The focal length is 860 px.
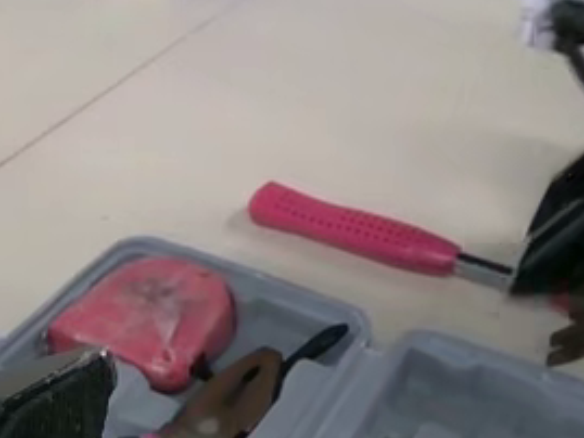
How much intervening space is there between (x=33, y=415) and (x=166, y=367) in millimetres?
237

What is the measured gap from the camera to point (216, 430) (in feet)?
0.947

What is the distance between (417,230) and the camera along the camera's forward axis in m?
0.384

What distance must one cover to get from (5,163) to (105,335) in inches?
6.69

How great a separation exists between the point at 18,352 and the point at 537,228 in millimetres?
208

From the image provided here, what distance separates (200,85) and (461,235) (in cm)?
19.9

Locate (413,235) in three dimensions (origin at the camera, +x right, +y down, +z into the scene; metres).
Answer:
(0.054, 0.007, 0.382)

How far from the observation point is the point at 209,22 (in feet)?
1.953

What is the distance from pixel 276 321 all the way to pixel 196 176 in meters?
0.128

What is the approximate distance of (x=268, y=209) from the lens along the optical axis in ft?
1.322

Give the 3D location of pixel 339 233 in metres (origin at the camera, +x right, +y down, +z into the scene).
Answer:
(0.021, 0.006, 0.389)

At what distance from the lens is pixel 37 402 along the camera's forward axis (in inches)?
3.09

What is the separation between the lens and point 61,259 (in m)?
0.386

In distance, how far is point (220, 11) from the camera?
609 millimetres

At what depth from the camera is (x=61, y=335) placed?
32.5 cm

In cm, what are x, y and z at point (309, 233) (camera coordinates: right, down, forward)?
(0.8, 0.6, 39.6)

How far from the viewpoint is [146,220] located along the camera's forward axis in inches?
16.21

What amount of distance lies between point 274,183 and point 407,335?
0.124 meters
